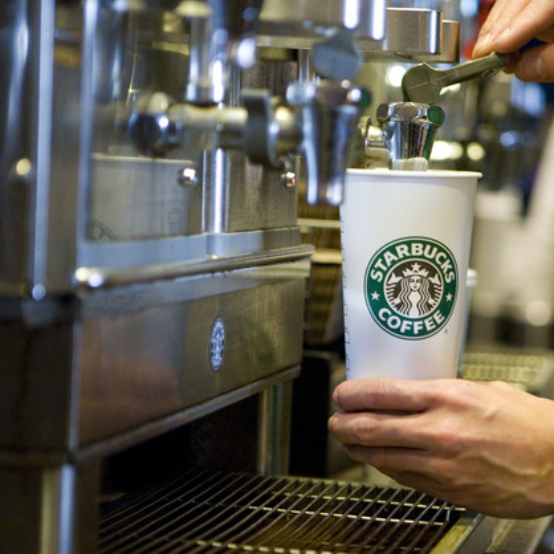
What is the distance between the camera and the metal nozzle near (410, 130)? Round it.
The depth is 1.06 meters.
Give me the width of the white paper coffee cup, please. Round it.
Looks like 0.08 meters.
camera to the white paper coffee cup distance pls
Round it.
That's 1.04 meters.
Width of the metal nozzle near (410, 130) please. Round it.
0.04 meters or so.
